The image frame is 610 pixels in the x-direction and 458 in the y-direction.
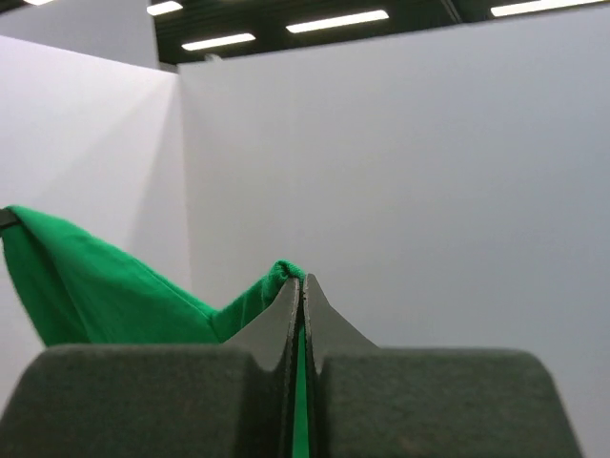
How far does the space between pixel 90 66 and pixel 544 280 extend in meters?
1.007

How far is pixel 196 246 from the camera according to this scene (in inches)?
47.08

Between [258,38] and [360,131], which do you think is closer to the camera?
[360,131]

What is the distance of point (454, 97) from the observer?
29.09 inches

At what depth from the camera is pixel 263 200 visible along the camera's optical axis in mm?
1026

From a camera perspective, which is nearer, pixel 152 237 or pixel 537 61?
pixel 537 61

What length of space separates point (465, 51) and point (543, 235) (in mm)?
381

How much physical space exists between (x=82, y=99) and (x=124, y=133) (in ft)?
0.422

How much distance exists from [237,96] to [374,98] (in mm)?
379

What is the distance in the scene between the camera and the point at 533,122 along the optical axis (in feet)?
2.222

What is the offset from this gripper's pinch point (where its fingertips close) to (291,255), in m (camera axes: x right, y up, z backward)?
(-0.037, -0.040, -0.864)

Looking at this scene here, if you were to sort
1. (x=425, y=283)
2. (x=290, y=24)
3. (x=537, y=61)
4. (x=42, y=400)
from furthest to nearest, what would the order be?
(x=290, y=24) > (x=425, y=283) > (x=537, y=61) > (x=42, y=400)

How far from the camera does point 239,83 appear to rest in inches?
38.56

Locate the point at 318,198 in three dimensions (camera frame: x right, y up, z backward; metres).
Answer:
(0.034, 0.085, -0.938)

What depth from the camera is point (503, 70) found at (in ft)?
2.253

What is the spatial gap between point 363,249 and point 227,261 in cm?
44.9

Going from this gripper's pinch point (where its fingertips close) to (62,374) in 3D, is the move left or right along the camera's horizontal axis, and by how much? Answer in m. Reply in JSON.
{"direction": "left", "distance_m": 0.020}

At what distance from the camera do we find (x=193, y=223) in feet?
3.878

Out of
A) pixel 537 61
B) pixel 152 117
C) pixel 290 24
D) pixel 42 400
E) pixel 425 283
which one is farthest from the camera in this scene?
pixel 290 24

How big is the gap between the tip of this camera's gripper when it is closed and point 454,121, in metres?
0.711

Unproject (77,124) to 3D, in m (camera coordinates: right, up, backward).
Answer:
(-0.476, 0.227, -0.775)

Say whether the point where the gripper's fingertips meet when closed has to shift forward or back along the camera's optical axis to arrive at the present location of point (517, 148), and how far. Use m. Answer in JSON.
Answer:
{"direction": "forward", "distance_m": 0.549}

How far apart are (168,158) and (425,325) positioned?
80.3 cm

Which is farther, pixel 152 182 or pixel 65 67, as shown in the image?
pixel 152 182

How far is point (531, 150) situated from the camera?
0.686 m

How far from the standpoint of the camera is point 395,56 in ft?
2.564

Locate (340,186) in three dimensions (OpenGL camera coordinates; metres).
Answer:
(0.085, 0.112, -0.902)
